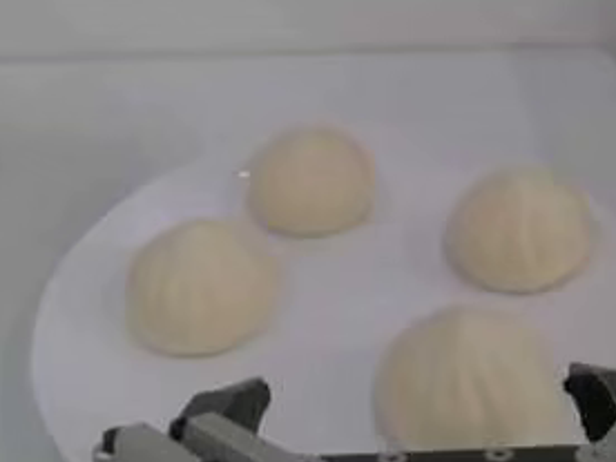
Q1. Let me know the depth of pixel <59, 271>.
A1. Its depth is about 413mm.

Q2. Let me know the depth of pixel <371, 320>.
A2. Its depth is about 388mm.

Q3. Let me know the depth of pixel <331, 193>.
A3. Its depth is about 458mm.

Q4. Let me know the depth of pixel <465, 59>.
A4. Its depth is about 658mm.

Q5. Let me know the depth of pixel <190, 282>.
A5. Its depth is about 391mm.

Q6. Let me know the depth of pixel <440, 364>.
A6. Its depth is about 321mm.

